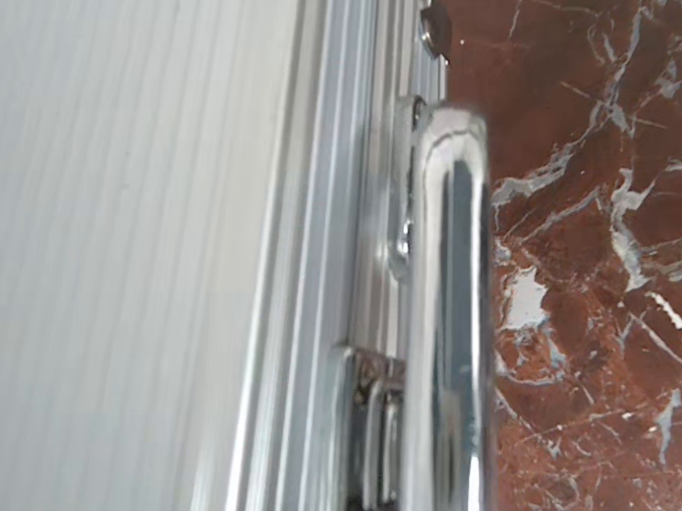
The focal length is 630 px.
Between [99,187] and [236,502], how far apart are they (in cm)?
5.5

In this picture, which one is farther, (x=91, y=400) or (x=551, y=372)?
(x=551, y=372)

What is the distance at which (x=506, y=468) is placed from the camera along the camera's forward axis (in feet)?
0.65

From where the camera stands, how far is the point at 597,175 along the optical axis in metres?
0.22

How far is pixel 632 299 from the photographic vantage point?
20.4cm

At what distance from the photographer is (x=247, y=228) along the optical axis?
0.09 m

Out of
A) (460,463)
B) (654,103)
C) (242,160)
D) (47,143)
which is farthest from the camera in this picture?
(654,103)

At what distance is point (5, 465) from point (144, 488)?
1.07 inches

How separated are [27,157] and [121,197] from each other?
2.7 centimetres

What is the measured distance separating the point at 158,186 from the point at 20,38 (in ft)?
0.18

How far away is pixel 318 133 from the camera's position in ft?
0.33

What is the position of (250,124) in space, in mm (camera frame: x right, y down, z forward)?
(-13, -19, 100)

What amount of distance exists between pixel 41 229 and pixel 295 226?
0.157ft

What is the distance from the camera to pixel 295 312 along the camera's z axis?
0.301ft

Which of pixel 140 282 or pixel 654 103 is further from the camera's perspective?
pixel 654 103

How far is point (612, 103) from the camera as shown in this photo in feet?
0.74

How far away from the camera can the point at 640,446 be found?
0.19m

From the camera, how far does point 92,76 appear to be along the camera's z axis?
12.2 centimetres

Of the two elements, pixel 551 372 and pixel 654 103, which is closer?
pixel 551 372

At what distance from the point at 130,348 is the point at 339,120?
45 millimetres

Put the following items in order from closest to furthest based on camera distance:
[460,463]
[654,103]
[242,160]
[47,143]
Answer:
[460,463]
[242,160]
[47,143]
[654,103]

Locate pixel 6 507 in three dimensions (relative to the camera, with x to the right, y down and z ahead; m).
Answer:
(-0.046, 0.033, 0.101)

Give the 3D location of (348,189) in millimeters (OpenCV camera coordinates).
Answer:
(2, -10, 105)
